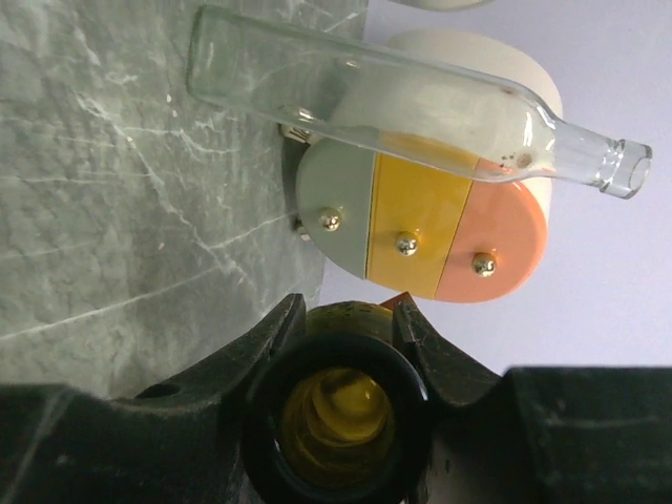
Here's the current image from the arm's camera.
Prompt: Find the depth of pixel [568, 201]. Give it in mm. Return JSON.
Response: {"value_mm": 550}

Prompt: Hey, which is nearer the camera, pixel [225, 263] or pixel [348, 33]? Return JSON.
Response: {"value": "pixel [225, 263]"}

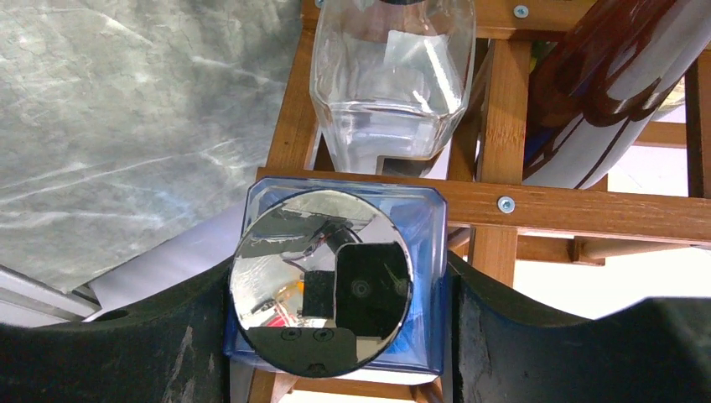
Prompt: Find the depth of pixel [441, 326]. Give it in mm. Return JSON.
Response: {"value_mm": 103}

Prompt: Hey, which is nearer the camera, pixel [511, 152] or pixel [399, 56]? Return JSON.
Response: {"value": "pixel [399, 56]"}

